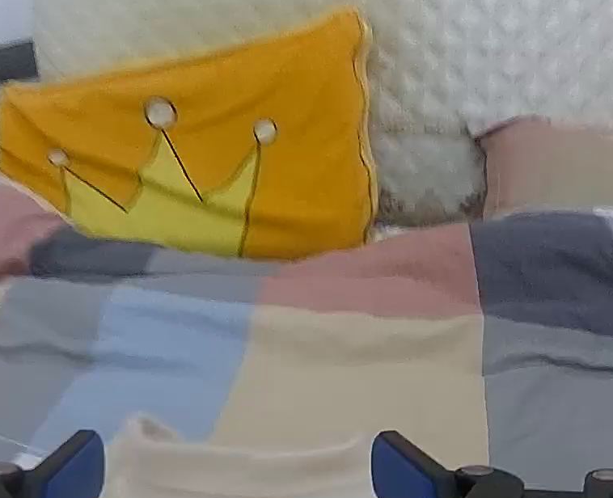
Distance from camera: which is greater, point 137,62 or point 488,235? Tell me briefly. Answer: I think point 137,62.
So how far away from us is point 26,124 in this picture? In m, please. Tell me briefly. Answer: 0.962m.
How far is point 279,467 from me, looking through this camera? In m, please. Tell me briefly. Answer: The camera is 0.476m from point 279,467.
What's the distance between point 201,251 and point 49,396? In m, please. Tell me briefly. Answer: roughly 0.334m
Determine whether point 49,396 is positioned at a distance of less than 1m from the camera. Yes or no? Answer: yes
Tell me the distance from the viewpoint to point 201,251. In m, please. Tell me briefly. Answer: Close to 0.850m.
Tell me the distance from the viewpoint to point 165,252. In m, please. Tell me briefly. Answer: It's 0.800m away.
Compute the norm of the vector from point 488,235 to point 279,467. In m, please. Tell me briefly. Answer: Estimated: 0.391m.
